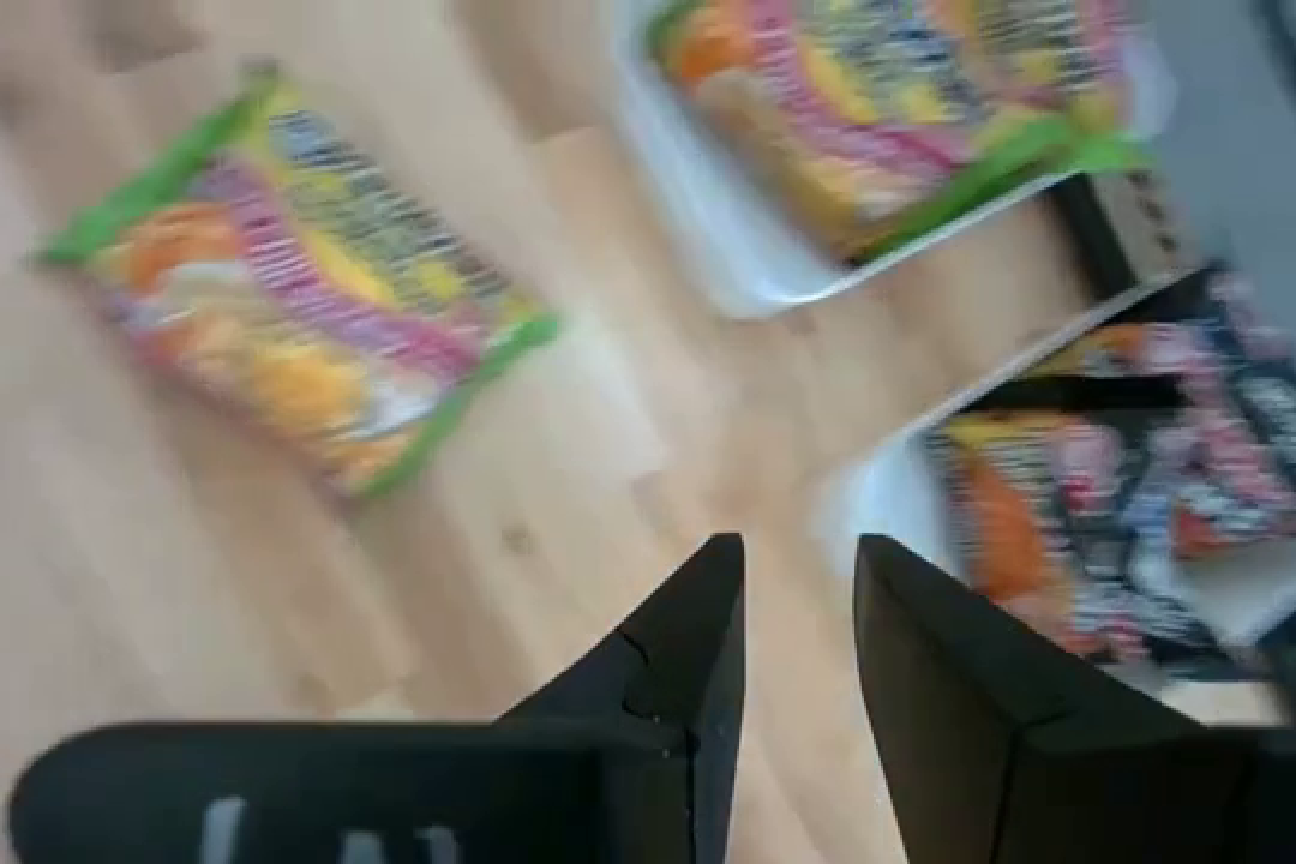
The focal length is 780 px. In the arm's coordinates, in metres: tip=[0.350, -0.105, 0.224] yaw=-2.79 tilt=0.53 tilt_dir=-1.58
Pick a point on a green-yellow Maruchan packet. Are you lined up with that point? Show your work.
Green-yellow Maruchan packet: pixel (296, 286)
Where the gripper would land: (648, 552)
Error right in the image ≈ -0.131 m
Error up in the image ≈ 0.093 m
Image right, in the arm's axes = (cos(yaw), sin(yaw)) = (cos(-2.79), sin(-2.79)) = (-0.939, -0.344)
Image up, in the arm's axes = (-sin(yaw), cos(yaw)) = (0.344, -0.939)
Move = error right * image right + error up * image up = -0.131 * (-0.939, -0.344) + 0.093 * (0.344, -0.939) = (0.155, -0.042) m
New position = tip + move = (0.350, -0.105) + (0.155, -0.042) = (0.505, -0.147) m
Length of the move = sqrt(0.155^2 + (-0.042)^2) = 0.161 m
Lined up (within 0.02 m)? 0.161 >= 0.02, so no
